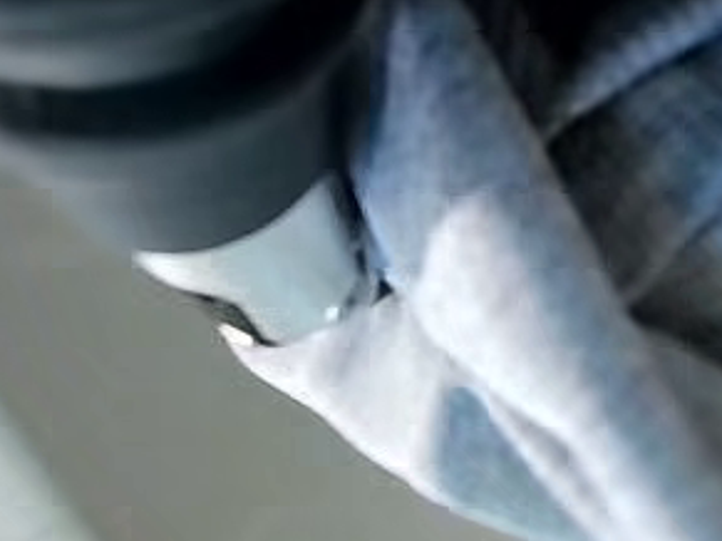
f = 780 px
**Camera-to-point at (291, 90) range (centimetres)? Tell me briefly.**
It's 7.7 centimeters away.

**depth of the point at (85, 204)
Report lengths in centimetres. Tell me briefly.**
The camera is 8.9 centimeters from the point at (85, 204).

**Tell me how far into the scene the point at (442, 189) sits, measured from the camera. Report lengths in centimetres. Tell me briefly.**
About 8.2 centimeters from the camera.

